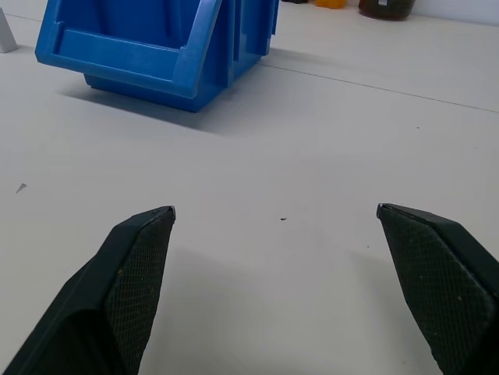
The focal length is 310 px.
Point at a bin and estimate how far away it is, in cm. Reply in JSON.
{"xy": [156, 47], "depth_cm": 18.6}
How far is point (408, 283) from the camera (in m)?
0.084
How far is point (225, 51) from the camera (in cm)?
20.3
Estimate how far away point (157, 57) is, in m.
0.185
